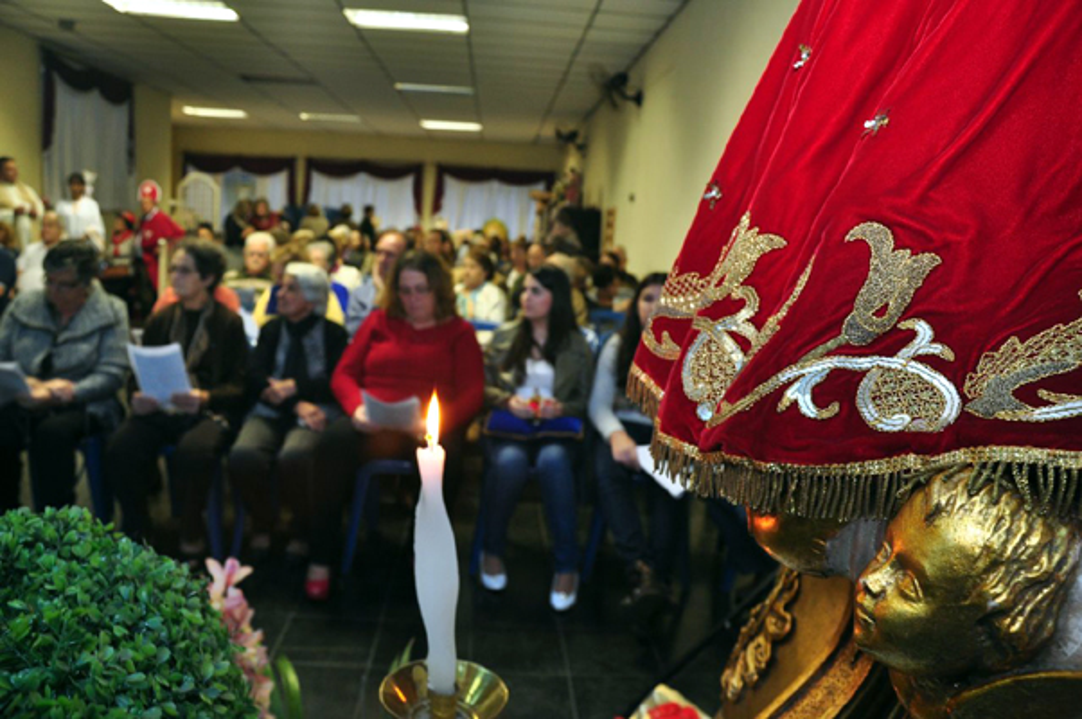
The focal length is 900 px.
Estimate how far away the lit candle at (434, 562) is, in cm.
49.8
